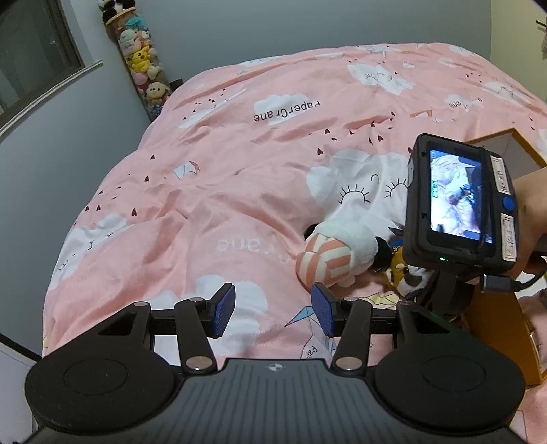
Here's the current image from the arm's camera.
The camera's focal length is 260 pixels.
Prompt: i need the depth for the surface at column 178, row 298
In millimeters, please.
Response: 265 mm

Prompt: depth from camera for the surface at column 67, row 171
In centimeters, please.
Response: 107.3 cm

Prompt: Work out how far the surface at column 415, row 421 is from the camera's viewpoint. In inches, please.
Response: 1.4 in

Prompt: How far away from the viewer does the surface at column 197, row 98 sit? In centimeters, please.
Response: 88.0 cm

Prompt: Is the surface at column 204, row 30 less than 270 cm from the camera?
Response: yes

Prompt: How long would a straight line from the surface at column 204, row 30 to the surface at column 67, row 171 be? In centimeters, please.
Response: 147.9 cm

